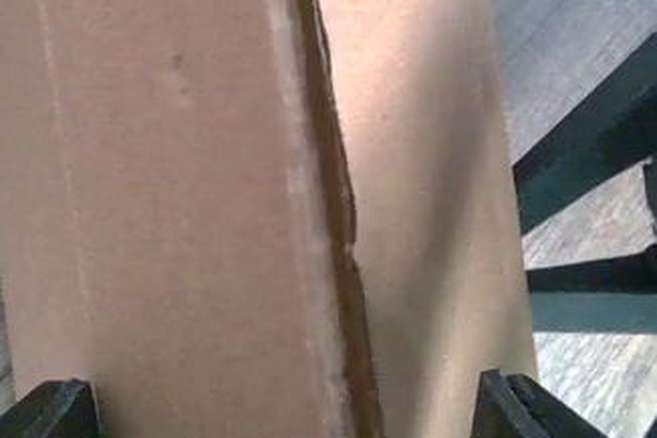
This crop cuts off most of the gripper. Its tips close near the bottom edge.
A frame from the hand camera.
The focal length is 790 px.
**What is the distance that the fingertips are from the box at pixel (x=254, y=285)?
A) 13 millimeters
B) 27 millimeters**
B) 27 millimeters

